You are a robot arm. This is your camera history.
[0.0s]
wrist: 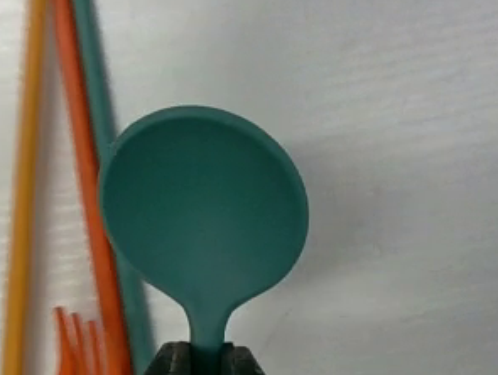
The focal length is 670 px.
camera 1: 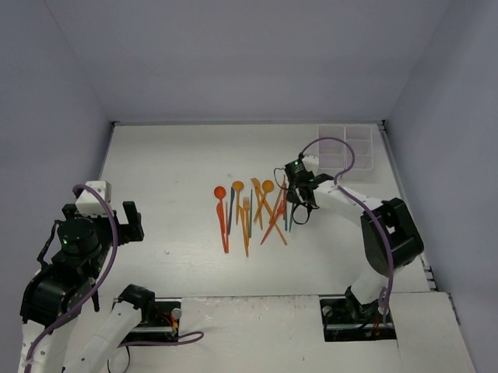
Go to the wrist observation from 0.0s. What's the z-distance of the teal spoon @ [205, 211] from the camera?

0.136 m.

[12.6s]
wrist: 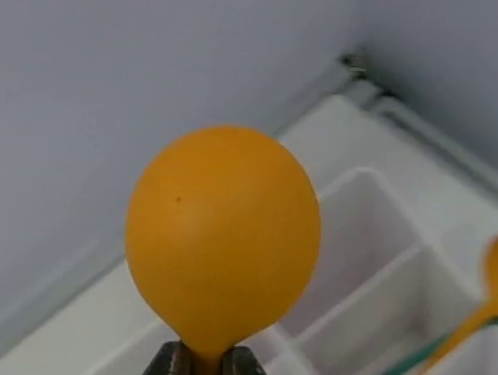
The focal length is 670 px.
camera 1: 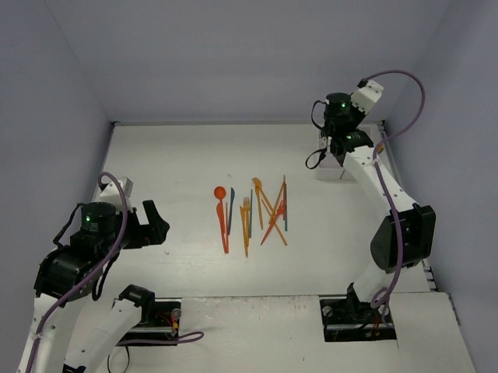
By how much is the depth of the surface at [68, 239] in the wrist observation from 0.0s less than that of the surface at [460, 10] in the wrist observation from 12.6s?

0.303 m.

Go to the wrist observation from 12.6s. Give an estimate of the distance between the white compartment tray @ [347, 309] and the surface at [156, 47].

0.227 m.

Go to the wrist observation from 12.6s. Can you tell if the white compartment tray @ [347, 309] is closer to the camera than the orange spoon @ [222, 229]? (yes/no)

No.

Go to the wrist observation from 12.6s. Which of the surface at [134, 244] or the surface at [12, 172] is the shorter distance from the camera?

The surface at [134, 244].

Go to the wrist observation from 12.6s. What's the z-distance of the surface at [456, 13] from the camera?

0.497 m.

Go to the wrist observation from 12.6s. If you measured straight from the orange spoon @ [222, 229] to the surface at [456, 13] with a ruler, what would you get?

0.416 m.

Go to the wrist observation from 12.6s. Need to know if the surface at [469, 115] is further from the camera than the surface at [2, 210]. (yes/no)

Yes.

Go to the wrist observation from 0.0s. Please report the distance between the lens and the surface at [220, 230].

0.136 m.

